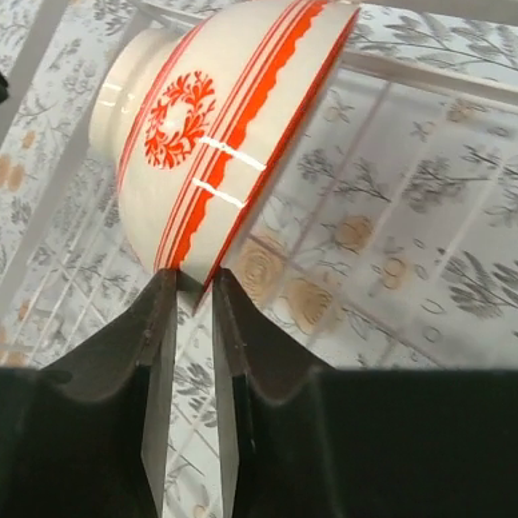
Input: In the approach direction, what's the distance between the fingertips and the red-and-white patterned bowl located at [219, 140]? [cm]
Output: 2.3 centimeters
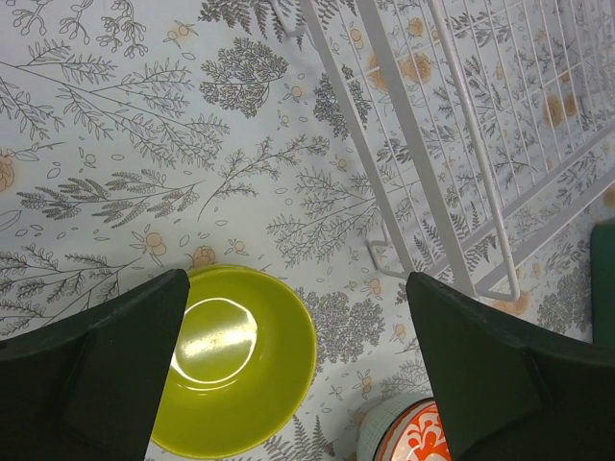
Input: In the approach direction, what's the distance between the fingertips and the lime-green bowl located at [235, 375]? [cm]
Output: 1.2 centimeters
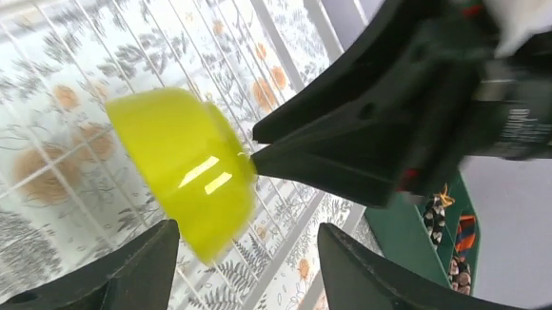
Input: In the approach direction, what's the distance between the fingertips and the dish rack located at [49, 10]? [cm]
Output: 19.2 centimeters
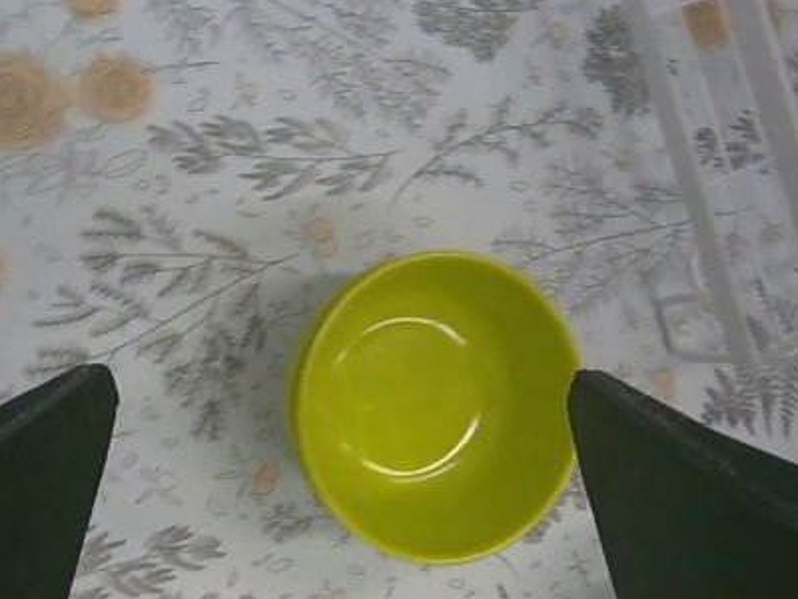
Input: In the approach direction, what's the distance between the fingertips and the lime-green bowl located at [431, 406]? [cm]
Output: 9.1 centimeters
